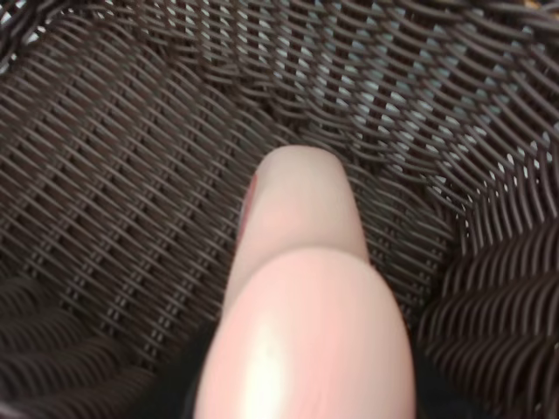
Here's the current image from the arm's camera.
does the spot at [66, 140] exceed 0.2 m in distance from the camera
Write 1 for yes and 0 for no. 1
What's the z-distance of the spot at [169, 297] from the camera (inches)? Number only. 10.4
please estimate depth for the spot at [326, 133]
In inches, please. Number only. 11.7
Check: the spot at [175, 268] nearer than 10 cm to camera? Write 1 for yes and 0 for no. 0
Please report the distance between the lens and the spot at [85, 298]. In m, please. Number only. 0.262
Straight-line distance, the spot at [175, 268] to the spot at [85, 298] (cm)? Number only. 4.5
